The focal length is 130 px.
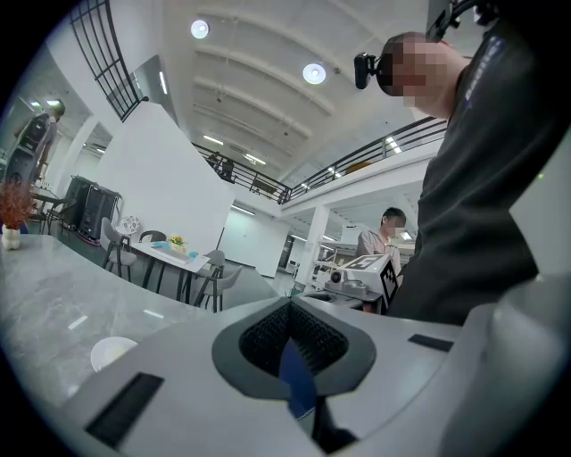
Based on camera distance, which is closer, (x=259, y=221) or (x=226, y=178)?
(x=226, y=178)

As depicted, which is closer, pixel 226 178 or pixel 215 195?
pixel 215 195

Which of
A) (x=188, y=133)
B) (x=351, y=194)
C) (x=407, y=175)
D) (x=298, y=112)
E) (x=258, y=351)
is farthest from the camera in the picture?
(x=188, y=133)

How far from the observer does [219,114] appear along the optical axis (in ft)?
15.331

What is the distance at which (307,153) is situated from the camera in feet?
15.965

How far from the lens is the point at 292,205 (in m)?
4.181

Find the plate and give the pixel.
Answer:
(111, 353)

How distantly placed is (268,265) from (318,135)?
567.0 centimetres

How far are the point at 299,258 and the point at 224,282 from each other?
5109mm

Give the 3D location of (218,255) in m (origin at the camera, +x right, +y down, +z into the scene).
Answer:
(-1.185, 0.439, 2.141)

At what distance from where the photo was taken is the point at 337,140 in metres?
3.658

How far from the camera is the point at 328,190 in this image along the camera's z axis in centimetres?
272.1

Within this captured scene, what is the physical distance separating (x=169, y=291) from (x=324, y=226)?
10.152 ft

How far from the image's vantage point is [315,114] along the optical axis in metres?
4.008

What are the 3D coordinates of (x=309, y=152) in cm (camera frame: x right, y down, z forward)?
(85.1, -304.9, 479.3)

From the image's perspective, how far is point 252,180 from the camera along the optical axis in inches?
196.21

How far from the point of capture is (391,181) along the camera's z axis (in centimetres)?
169.4

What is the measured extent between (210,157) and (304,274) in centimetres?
517.3
